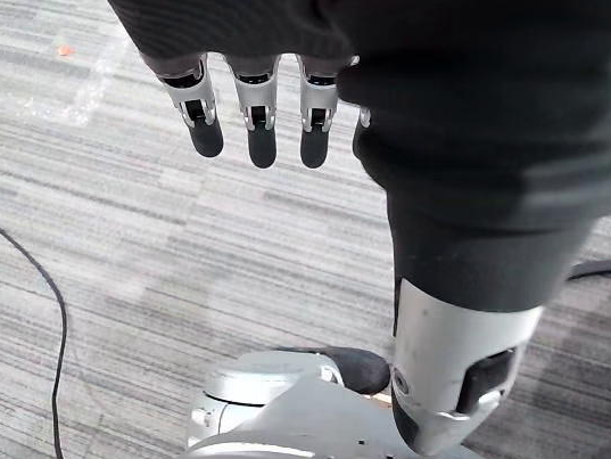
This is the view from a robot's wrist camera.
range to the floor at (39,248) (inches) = 23.4
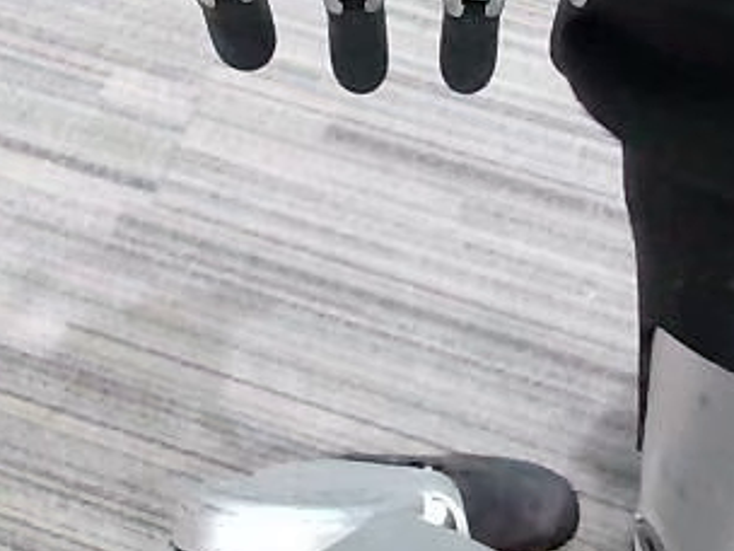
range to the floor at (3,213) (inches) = 24.6
